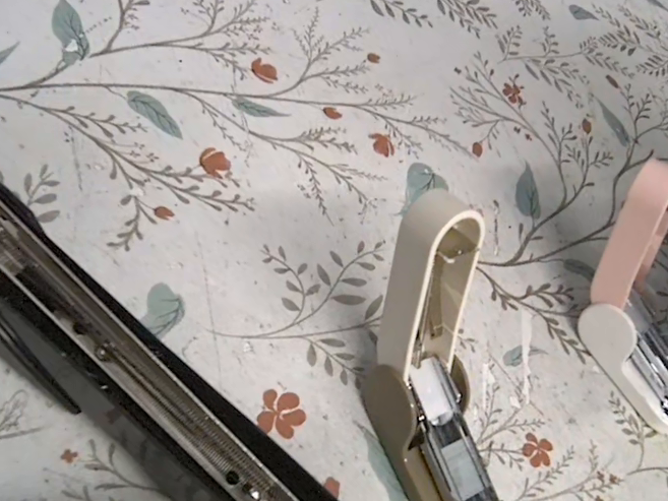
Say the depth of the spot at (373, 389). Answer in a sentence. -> The spot at (373, 389) lies at roughly 23.1 cm from the camera.
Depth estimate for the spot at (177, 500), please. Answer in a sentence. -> Relative to the camera, the spot at (177, 500) sits at a depth of 19.8 cm.
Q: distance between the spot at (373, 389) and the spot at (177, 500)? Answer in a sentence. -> The actual distance between the spot at (373, 389) and the spot at (177, 500) is close to 7.3 cm.
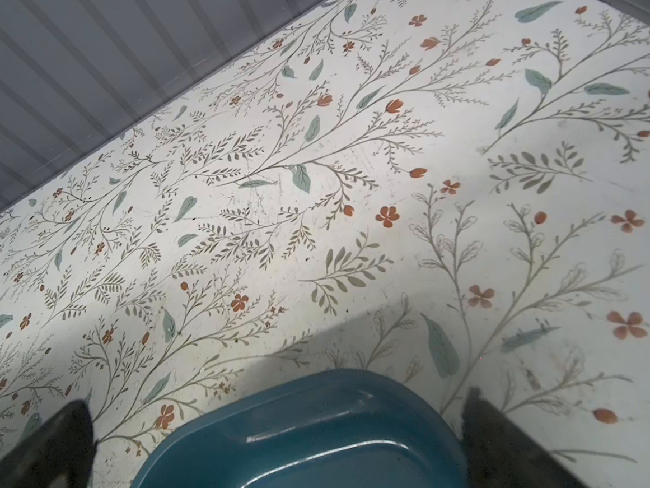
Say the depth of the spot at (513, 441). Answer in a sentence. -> The spot at (513, 441) lies at roughly 8.5 cm from the camera.
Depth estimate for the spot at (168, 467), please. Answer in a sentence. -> Relative to the camera, the spot at (168, 467) sits at a depth of 18.9 cm.
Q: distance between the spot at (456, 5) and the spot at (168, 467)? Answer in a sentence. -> The actual distance between the spot at (456, 5) and the spot at (168, 467) is close to 41.3 cm.
